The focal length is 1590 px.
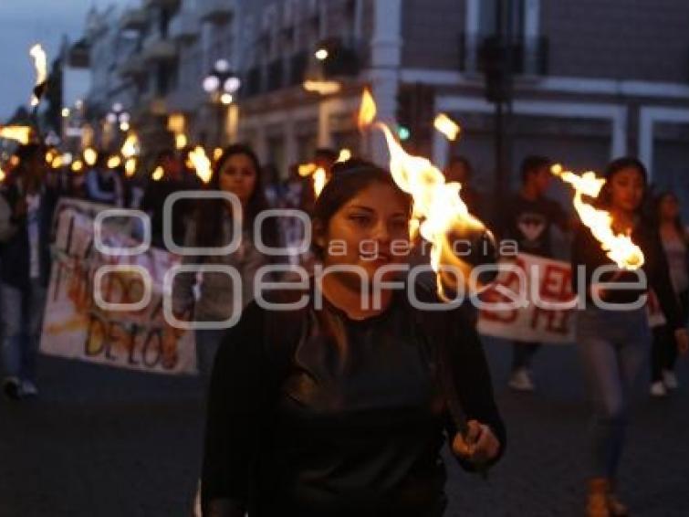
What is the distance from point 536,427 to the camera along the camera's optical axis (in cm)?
993

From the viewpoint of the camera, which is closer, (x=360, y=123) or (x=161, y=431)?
(x=360, y=123)

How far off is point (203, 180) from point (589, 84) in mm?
25994

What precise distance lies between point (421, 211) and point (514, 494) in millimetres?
4186

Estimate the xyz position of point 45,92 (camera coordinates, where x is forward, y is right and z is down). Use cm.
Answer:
(1054, -198, -110)

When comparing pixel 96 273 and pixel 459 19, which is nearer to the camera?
pixel 96 273

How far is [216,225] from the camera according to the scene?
8722mm

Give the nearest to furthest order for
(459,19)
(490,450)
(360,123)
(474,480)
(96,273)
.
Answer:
(490,450), (360,123), (474,480), (96,273), (459,19)

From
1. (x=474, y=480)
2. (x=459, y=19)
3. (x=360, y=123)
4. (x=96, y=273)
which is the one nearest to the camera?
(x=360, y=123)

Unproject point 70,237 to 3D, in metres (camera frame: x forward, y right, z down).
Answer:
(12.06, -2.07, -0.16)

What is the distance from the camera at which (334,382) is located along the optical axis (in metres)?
3.50

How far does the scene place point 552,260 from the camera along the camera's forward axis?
1248 centimetres

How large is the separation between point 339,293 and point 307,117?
124 feet

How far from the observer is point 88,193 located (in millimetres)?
18591

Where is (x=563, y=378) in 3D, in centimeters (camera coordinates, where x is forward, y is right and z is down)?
(1280, 176, 97)

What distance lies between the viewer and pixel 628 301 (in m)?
7.33

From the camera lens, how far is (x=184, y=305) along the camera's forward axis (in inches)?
363

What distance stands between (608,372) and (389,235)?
3.82 meters

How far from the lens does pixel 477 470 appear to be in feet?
11.8

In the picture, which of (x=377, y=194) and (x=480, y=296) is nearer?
(x=377, y=194)

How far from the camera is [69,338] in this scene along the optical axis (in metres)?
11.4

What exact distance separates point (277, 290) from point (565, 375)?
31.1 feet

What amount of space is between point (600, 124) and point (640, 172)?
92.0ft
